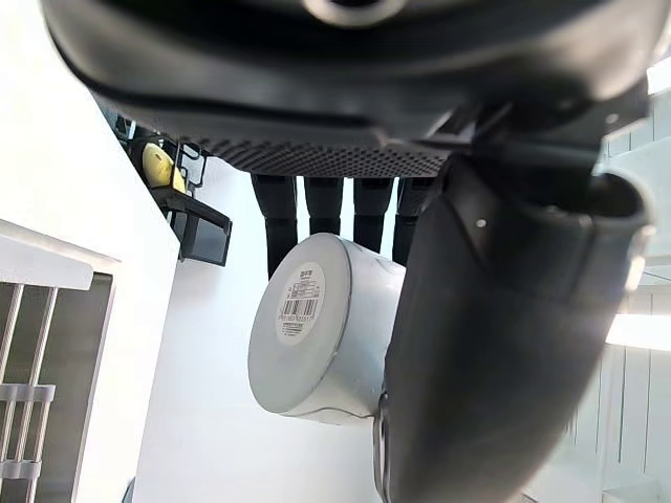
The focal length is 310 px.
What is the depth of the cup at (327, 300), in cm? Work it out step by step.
Real span ≈ 6.0 cm
Edges: (304, 418), (340, 237)
Span in the image = sqrt((340 - 304)^2 + (418 - 237)^2) = 185 px
Depth = focal length * real span / span in the image = 310 * 6.0 / 185 = 10.1 cm
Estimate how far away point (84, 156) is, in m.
0.31
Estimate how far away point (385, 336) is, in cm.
9.6
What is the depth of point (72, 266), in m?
0.30
